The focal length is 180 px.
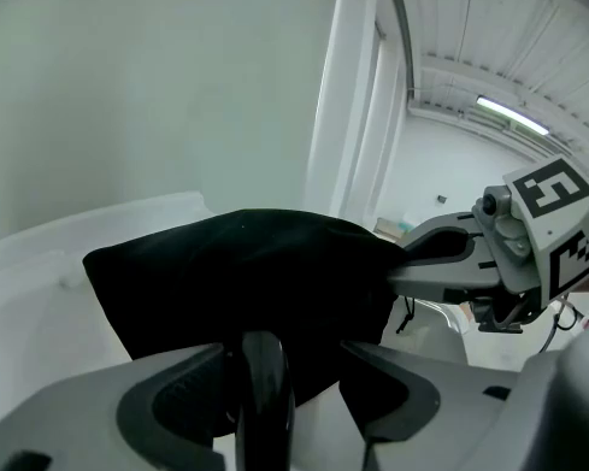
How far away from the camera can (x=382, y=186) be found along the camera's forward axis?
2.558m

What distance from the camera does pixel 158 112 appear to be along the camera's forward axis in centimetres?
33.9

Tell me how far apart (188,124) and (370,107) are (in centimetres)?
196.6

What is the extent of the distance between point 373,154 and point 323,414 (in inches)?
83.99

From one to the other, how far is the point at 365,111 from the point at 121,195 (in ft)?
6.754

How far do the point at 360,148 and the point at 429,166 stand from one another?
8.194 feet

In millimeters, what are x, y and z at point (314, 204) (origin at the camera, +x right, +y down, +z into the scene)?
(126, -193, 1116)

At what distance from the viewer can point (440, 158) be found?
121.13 inches

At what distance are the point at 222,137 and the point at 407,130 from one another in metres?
4.142

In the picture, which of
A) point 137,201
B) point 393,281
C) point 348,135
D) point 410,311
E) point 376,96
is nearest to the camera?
point 393,281

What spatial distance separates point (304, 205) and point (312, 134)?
422 mm

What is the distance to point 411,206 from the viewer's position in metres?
3.489

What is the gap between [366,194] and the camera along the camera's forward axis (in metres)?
1.925

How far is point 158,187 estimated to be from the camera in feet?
1.329

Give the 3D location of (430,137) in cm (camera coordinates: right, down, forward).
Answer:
(274.2, -201.5, 306.4)

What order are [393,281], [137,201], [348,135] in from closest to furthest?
[393,281], [137,201], [348,135]

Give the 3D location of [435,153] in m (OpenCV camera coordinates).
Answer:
(2.836, -1.702, 3.098)

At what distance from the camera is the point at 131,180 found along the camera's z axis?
33.9 centimetres

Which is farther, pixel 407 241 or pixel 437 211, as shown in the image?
pixel 437 211

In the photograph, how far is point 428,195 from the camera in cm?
332.2

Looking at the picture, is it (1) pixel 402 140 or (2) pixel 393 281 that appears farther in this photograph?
(1) pixel 402 140

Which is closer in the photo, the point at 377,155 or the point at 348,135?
the point at 348,135

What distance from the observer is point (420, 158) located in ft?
10.635
